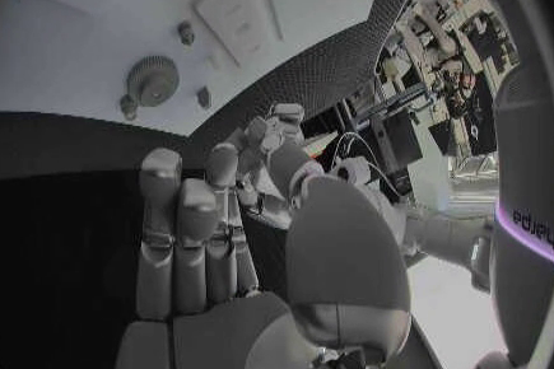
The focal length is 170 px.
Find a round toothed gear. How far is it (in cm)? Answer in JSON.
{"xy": [153, 80], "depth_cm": 14.7}
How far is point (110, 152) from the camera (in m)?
0.223
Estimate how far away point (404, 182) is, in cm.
200.8
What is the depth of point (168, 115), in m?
0.240
